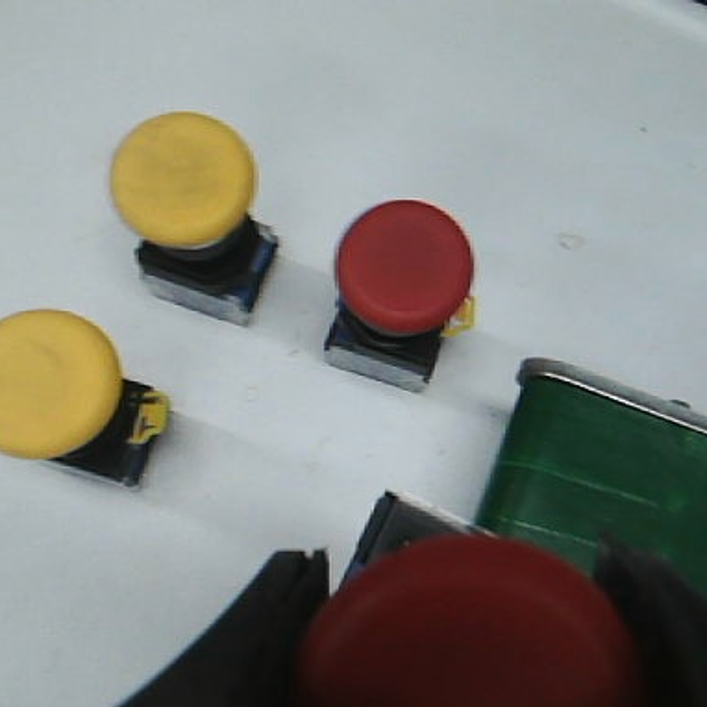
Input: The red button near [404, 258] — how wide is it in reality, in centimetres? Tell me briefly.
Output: The physical width of the red button near [404, 258] comes out to 3.7 centimetres.
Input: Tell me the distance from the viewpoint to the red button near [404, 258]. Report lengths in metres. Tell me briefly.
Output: The red button near [404, 258] appears at a camera distance of 0.245 metres.
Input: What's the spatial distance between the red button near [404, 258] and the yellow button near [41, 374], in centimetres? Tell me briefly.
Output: The red button near [404, 258] and the yellow button near [41, 374] are 9.6 centimetres apart.
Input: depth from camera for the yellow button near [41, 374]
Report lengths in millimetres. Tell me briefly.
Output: Along the camera's viewing axis, the yellow button near [41, 374] is 225 millimetres out.
